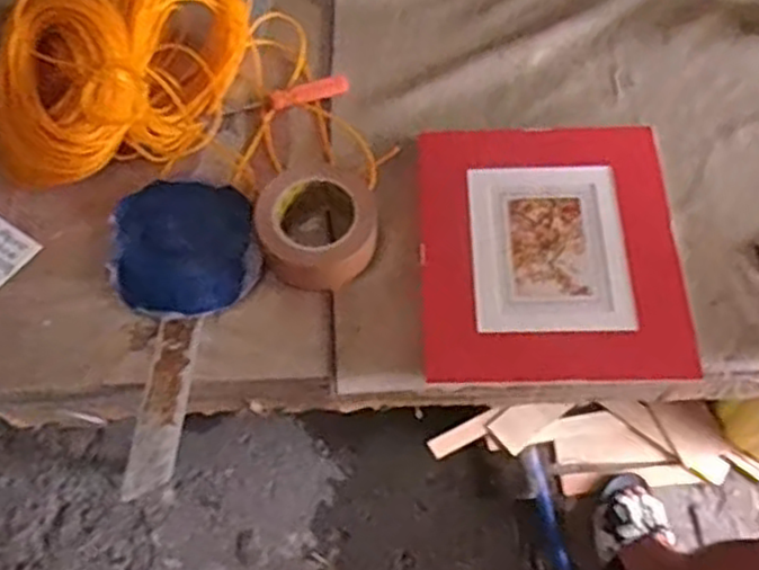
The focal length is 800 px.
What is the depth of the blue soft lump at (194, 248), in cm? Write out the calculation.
Edge pixels: (109, 261), (262, 260)
True span ≈ 15.0 cm
Span in the image = √((262 − 109)² + (261 − 260)²) = 153 px
Depth = focal length × true span / span in the image = 800 × 15.0 / 153 = 78.4 cm
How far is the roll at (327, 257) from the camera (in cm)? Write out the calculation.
Edge pixels: (316, 164), (316, 291)
True span ≈ 12.2 cm
Span in the image = 291 − 164 = 127 px
Depth = focal length × true span / span in the image = 800 × 12.2 / 127 = 76.9 cm
